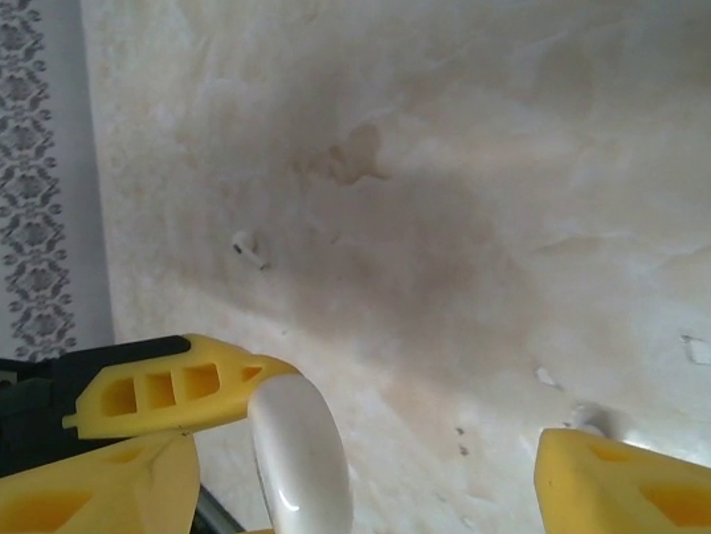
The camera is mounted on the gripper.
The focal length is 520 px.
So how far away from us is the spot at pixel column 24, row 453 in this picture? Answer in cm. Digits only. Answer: 14.9
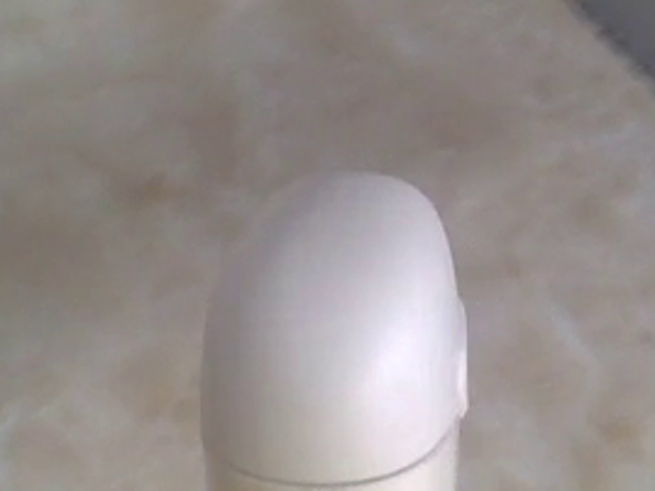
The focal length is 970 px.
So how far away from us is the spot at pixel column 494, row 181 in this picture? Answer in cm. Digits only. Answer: 46.9
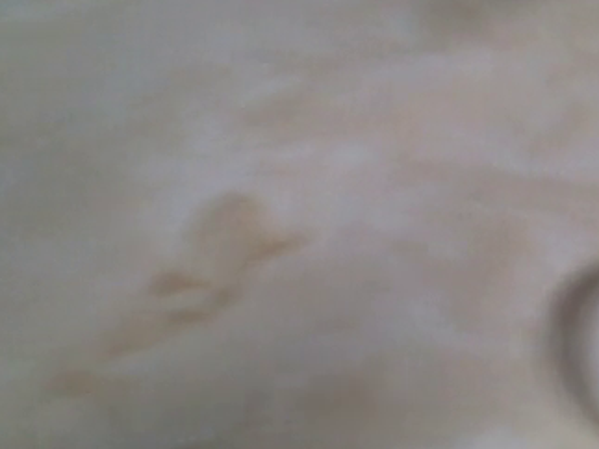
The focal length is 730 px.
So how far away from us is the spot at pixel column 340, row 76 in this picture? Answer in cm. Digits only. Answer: 22.9
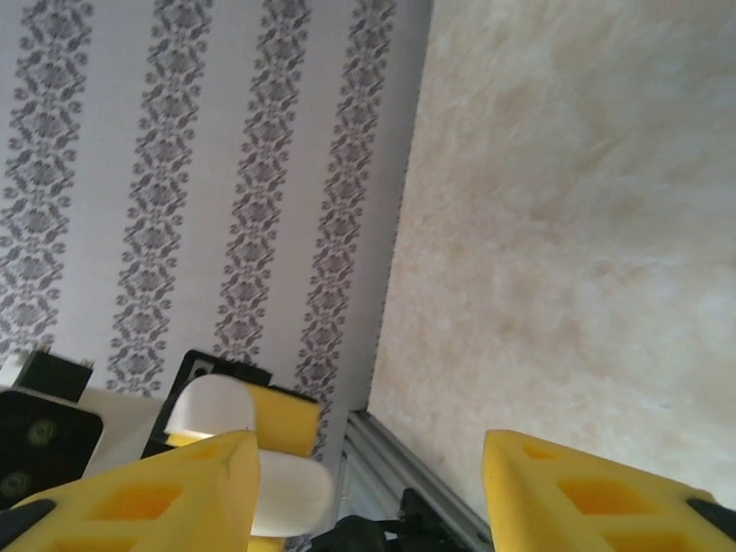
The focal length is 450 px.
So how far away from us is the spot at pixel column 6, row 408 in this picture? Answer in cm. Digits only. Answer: 15.5
